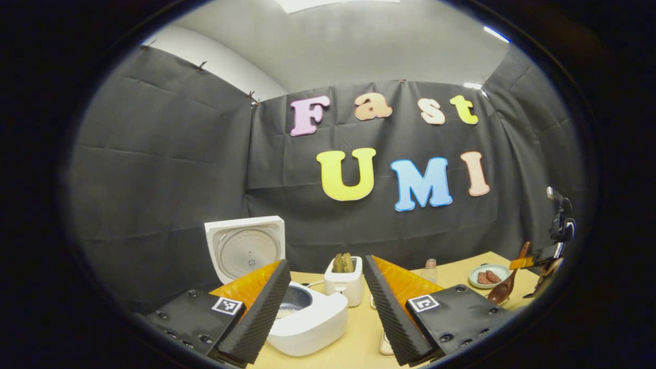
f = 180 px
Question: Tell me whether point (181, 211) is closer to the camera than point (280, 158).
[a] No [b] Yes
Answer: [b] Yes

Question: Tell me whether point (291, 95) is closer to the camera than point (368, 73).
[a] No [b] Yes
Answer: [b] Yes

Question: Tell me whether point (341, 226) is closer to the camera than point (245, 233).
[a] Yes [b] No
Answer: [b] No

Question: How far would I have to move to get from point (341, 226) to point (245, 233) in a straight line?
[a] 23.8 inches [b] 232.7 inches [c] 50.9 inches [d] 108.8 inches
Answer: [a] 23.8 inches

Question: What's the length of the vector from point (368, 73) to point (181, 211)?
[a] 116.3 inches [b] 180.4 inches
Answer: [a] 116.3 inches

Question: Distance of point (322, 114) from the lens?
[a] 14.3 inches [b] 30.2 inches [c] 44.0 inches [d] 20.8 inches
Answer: [c] 44.0 inches

